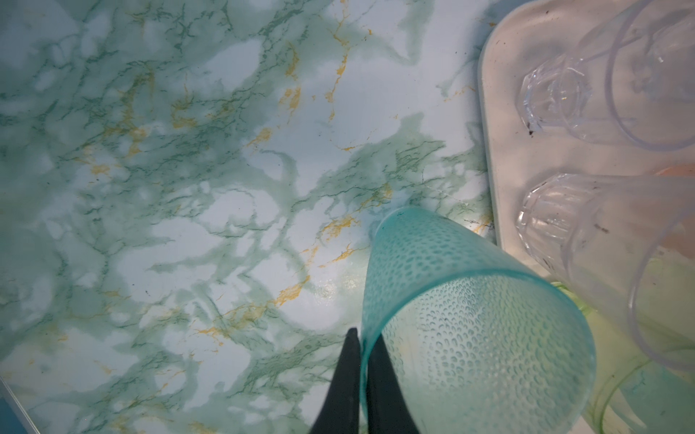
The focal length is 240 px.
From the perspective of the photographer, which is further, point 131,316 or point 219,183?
point 131,316

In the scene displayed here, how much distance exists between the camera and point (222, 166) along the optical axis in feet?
0.583

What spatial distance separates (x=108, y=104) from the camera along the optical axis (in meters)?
0.167

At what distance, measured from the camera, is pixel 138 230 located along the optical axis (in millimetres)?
186

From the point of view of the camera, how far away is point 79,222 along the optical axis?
0.184 meters

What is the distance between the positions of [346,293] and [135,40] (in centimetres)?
22.3

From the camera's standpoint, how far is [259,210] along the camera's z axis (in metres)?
0.185

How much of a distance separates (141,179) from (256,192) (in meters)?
0.084

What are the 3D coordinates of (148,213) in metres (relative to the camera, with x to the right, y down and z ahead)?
(-0.162, 0.008, 0.184)

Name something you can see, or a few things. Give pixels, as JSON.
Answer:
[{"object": "teal glass", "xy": [470, 319]}]

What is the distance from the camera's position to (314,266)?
0.644 ft

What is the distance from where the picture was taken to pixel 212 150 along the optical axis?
0.175 metres

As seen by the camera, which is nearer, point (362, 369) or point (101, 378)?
point (362, 369)

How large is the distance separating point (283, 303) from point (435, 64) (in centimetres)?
20.6

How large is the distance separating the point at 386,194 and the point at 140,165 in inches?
7.13

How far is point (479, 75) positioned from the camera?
161 millimetres

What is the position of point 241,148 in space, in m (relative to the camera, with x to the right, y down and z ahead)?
(-0.088, -0.036, 0.176)

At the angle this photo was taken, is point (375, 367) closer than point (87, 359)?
Yes
